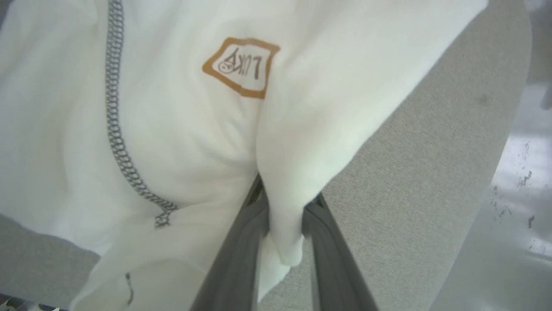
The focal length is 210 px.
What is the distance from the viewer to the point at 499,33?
193 mm

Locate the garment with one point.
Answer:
(181,107)

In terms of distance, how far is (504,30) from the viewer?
196 mm

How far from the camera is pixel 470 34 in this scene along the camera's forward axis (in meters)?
0.180

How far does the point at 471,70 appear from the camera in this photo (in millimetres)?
184

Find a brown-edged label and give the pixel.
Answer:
(242, 65)

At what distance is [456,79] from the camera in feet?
0.583
